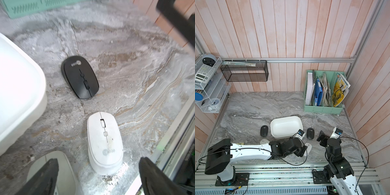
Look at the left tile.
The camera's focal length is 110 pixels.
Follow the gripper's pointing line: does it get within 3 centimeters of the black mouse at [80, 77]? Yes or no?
no
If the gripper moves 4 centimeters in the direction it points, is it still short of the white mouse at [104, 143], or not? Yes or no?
yes
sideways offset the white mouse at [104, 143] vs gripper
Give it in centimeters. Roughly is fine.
It's 1 centimeter to the right.
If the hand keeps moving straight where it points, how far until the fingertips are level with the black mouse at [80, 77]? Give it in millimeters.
That'd be 144 millimeters.
